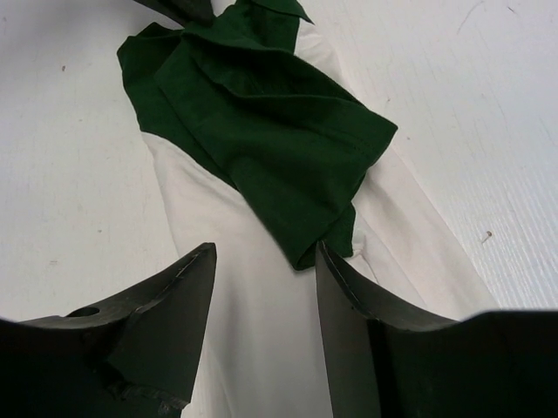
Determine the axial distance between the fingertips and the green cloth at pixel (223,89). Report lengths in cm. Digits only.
15.9
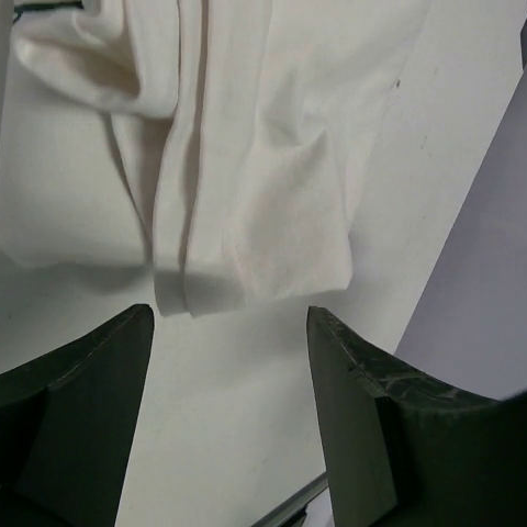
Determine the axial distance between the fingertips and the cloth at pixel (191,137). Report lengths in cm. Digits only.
3.0
